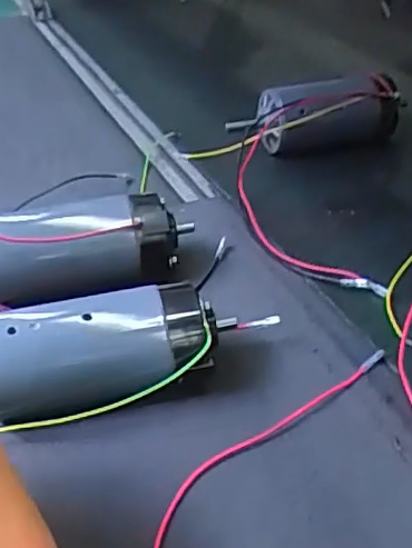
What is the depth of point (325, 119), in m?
0.769
